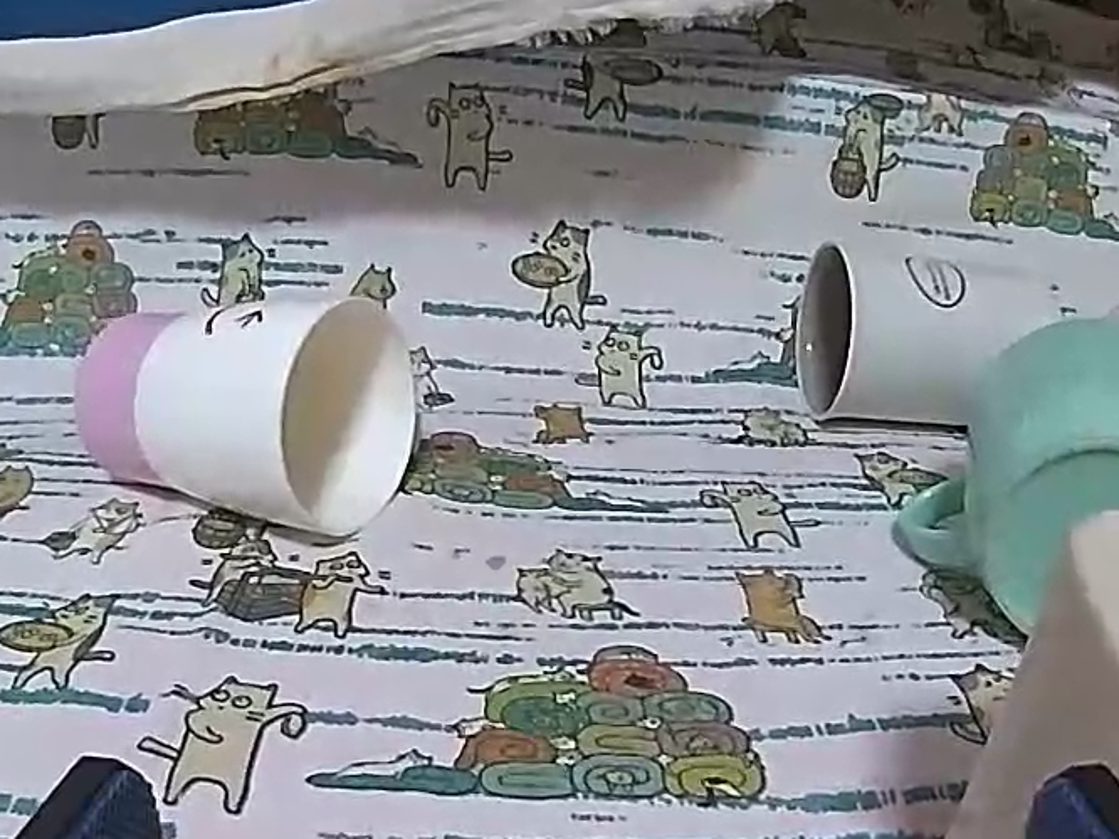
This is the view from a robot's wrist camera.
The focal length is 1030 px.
Question: Is the teal cup lost if only the right half of the frame is kept?
Answer: No.

Question: Two claims: the teal cup is to the left of the white mug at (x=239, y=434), or the teal cup is to the right of the white mug, from the camera's view. Which direction appears in the false claim: right or left?
Answer: Left.

